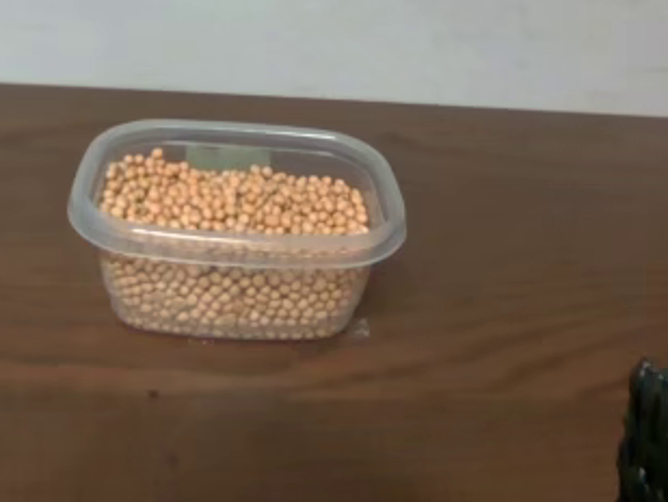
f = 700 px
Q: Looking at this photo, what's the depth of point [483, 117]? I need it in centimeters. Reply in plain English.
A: Along the camera's viewing axis, point [483, 117] is 64.3 cm out.
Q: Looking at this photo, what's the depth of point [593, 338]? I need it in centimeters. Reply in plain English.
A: Along the camera's viewing axis, point [593, 338] is 39.9 cm out.
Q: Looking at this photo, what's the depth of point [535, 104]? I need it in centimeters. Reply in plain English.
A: Along the camera's viewing axis, point [535, 104] is 68.3 cm out.
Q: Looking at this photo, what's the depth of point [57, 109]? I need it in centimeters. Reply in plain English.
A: Along the camera's viewing axis, point [57, 109] is 54.1 cm out.
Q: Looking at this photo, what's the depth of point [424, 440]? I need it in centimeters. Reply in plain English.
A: Along the camera's viewing axis, point [424, 440] is 32.3 cm out.
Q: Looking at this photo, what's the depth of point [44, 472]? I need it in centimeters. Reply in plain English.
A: Along the camera's viewing axis, point [44, 472] is 27.4 cm out.
